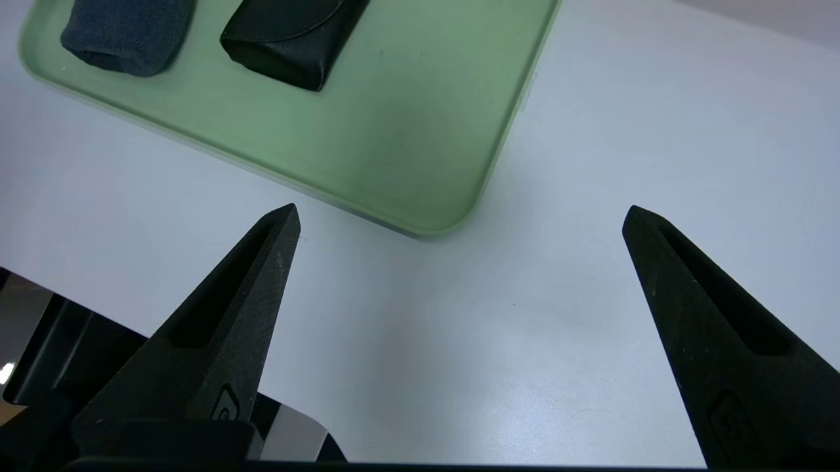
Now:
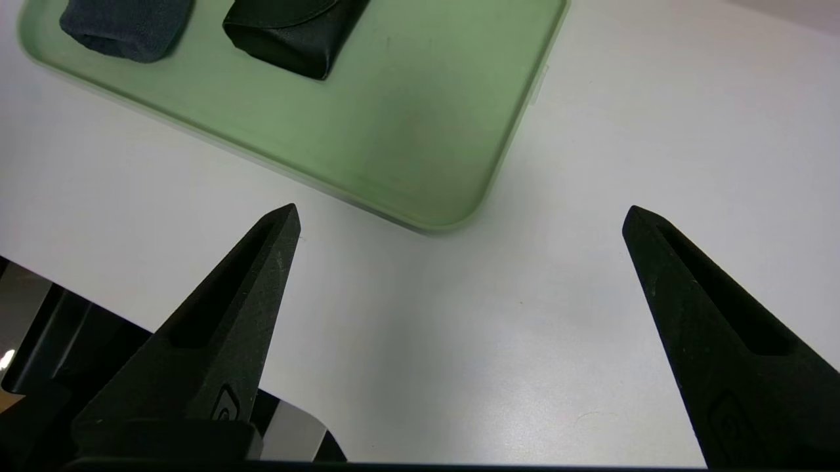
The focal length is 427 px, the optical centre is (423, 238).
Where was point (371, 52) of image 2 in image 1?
[364, 63]
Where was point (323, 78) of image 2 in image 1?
[318, 90]
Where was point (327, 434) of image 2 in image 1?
[327, 436]
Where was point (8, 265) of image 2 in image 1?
[9, 276]
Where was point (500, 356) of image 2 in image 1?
[495, 357]
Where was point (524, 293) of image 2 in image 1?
[517, 294]
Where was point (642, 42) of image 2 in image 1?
[626, 49]
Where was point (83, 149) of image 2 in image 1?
[83, 161]
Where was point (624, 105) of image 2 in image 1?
[610, 111]
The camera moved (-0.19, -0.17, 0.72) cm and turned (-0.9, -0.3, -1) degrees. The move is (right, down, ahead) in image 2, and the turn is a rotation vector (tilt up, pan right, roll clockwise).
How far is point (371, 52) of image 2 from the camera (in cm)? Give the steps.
In image 1: (364, 63)
Lens distortion: small
With the camera's turn undone = (364, 63) rotated by (0.9, 0.3, 1) degrees = (369, 54)
Shift in x = 369 - 371 = -2 px, too small to triangulate
Depth by eye: about 30.5 cm
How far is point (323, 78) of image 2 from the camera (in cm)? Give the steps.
In image 1: (318, 90)
Lens distortion: small
With the camera's turn undone = (318, 90) rotated by (0.9, 0.3, 1) degrees = (322, 81)
Shift in y = 81 - 78 = 3 px, too small to triangulate
Depth by eye: about 30.2 cm
